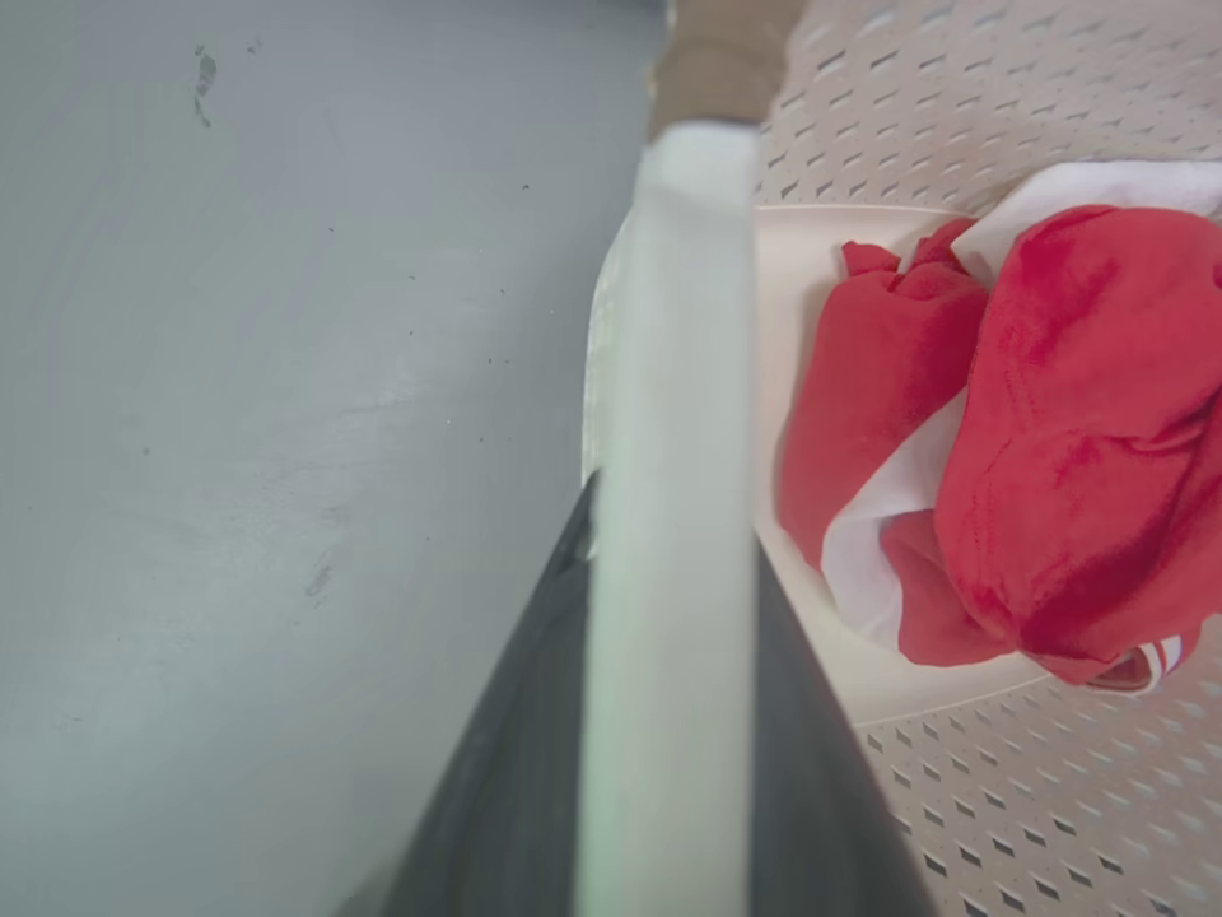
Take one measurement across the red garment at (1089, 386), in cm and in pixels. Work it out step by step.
True size: about 14.0 cm
Edges: (1053, 671), (1113, 208)
Size in pixels = sqrt((1113 - 1053)^2 + (671 - 208)^2) = 467 px
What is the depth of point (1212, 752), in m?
0.220
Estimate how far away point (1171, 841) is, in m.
0.193
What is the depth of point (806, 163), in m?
0.200
